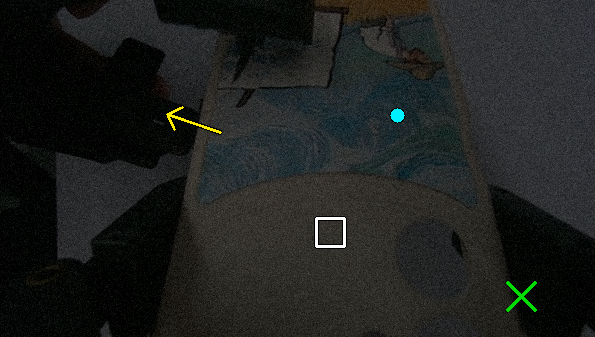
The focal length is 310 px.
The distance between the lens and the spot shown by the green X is 2.5 inches.
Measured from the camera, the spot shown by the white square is 2.6 inches away.
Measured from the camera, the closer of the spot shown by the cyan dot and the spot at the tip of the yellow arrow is the spot shown by the cyan dot.
